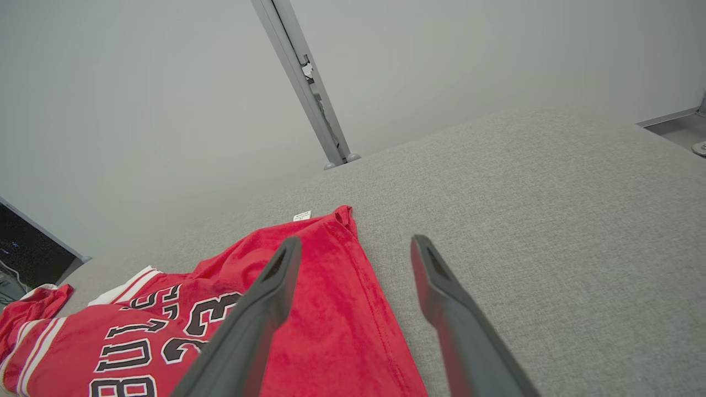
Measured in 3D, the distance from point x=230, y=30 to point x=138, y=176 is 48.6 centimeters.
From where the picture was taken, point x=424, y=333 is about 20.3 centimeters away.
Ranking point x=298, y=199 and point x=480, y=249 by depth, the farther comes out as point x=298, y=199.
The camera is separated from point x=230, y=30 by 55.4 centimeters.
